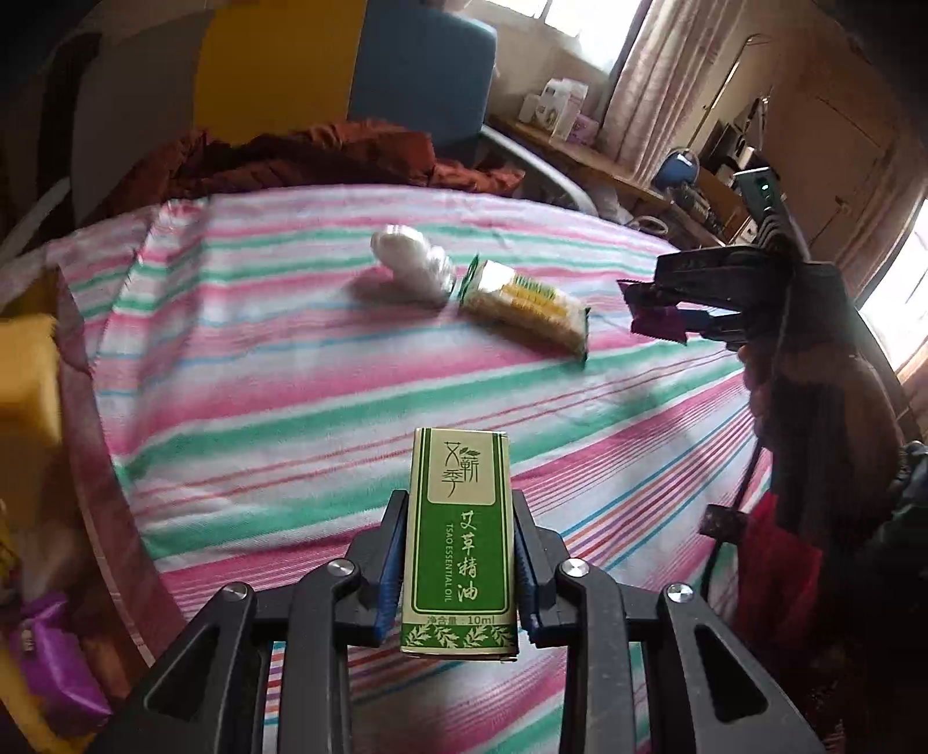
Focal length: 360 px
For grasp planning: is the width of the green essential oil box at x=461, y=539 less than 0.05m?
Yes.

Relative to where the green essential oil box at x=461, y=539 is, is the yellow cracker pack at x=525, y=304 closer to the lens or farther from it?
Farther.

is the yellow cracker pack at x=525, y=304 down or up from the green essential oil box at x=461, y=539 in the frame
Up.

